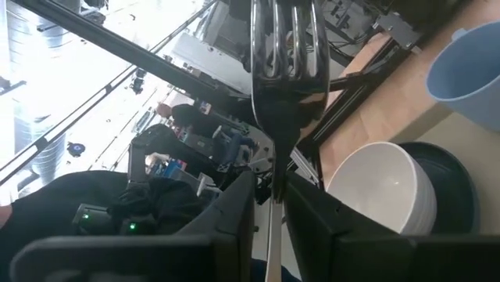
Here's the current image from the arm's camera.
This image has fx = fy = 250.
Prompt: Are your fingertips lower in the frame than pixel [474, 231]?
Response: No

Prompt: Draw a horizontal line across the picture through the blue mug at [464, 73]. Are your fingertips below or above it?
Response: Below

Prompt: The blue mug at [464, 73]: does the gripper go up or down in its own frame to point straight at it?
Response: Up

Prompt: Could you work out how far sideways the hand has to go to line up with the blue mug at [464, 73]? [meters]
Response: Right: 0.233 meters

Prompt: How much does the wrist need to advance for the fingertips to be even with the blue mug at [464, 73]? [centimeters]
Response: Roughly 19.5 centimeters

